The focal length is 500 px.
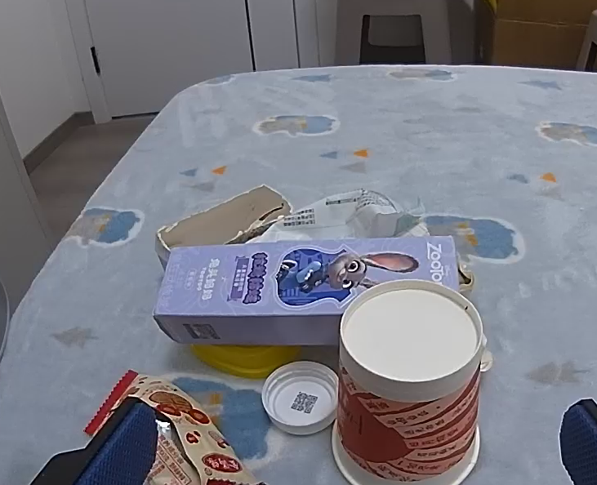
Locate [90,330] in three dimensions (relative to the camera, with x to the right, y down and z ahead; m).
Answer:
(-0.139, 0.056, 0.309)

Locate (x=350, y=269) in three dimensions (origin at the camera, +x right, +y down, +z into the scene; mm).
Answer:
(24, 12, 235)

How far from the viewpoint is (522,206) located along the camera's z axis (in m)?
0.361

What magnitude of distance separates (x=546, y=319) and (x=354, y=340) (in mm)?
157

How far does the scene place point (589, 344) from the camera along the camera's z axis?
0.248 metres

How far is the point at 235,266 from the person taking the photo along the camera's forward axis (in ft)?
0.819

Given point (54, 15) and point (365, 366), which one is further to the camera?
point (54, 15)

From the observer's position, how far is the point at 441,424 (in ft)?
0.558

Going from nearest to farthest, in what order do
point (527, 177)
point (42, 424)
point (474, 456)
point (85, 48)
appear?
point (474, 456) < point (42, 424) < point (527, 177) < point (85, 48)

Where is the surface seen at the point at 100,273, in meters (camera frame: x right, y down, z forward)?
(-0.149, 0.022, 0.354)

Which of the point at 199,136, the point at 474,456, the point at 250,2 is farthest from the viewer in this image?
the point at 250,2

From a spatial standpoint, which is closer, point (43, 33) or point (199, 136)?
point (199, 136)

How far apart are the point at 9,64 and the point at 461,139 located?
5.069 ft

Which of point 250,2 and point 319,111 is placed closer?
point 319,111

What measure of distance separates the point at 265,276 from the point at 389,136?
279mm

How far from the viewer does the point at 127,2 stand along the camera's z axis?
1548mm

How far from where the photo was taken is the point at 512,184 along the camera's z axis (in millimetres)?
387

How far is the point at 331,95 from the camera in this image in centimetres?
58.0

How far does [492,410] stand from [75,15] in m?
1.903

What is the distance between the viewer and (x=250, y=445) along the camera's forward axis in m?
0.232

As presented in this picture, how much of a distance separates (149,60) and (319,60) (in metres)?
0.621

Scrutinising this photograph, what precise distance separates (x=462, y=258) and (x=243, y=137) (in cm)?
27.5

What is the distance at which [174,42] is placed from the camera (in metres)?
1.622
